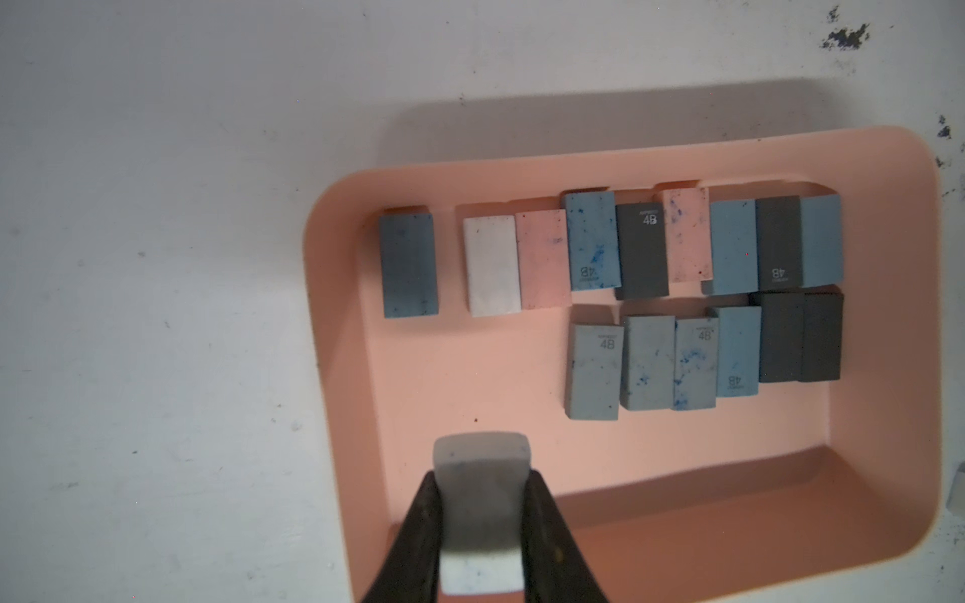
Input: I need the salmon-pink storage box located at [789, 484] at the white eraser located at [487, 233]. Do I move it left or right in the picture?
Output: left
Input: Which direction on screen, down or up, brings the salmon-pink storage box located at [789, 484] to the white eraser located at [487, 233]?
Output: up
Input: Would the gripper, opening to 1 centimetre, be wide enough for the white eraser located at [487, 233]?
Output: nope
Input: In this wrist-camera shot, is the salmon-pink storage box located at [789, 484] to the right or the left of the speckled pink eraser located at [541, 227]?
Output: right
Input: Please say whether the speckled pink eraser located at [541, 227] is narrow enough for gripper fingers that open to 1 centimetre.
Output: nope
